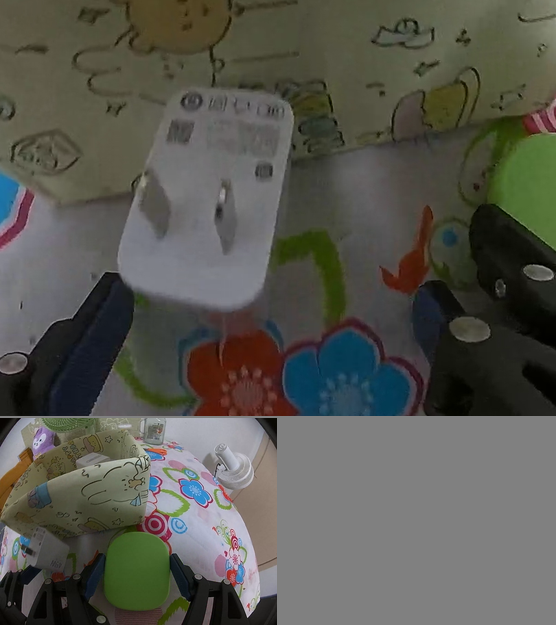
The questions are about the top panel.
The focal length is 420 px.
[request] Estimate the real-world distance between the white charger at 206,208 and the tablecloth at 333,378.
A) 100 millimetres
B) 69 millimetres
C) 47 millimetres
[reply] B
[request] What's the minimum gripper opening that fits around the white charger at 206,208?
A) 27 millimetres
B) 16 millimetres
C) 80 millimetres
D) 47 millimetres
[reply] A
[request] Which is the closer of the two, the tablecloth at 333,378 or the white charger at 206,208?
A) the tablecloth
B) the white charger
[reply] B
